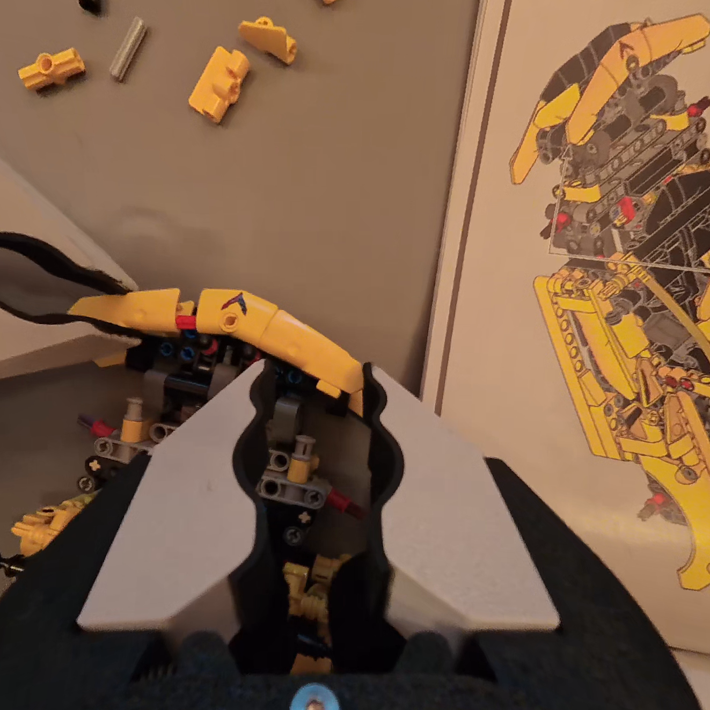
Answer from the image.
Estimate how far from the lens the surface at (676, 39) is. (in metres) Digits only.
0.173
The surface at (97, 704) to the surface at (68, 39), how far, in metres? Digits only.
0.236
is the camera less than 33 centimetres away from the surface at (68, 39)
yep
